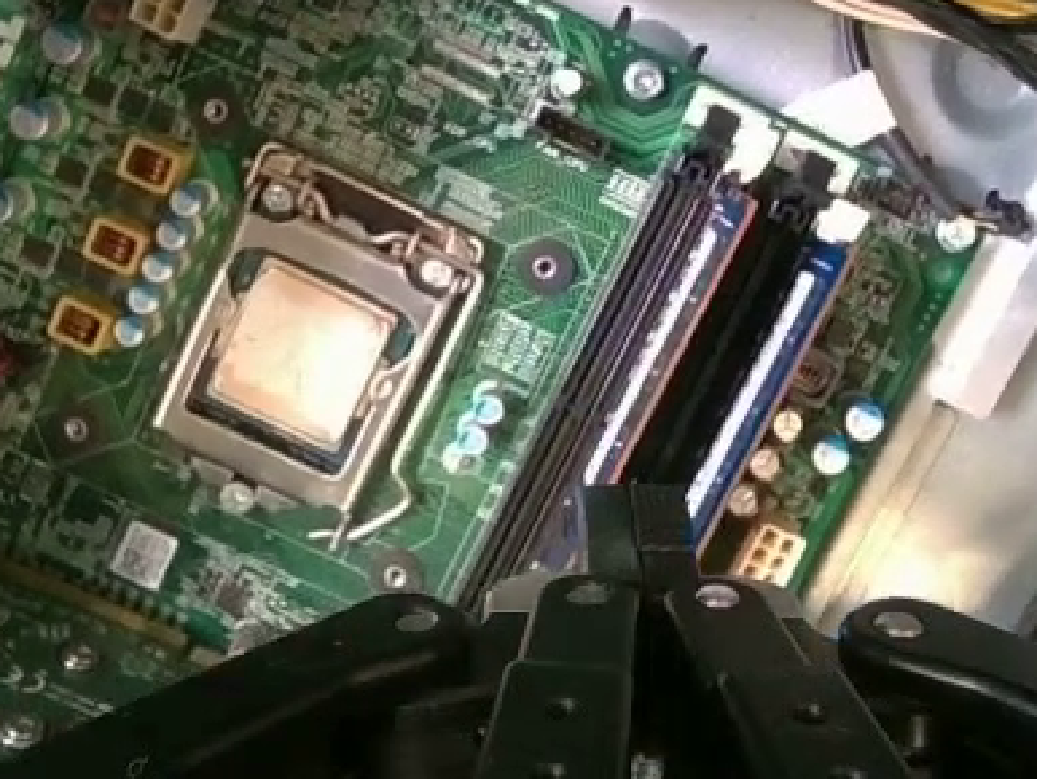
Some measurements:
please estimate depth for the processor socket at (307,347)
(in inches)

Its depth is about 8.6in.

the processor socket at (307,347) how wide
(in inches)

Around 2.0in, I'd say.

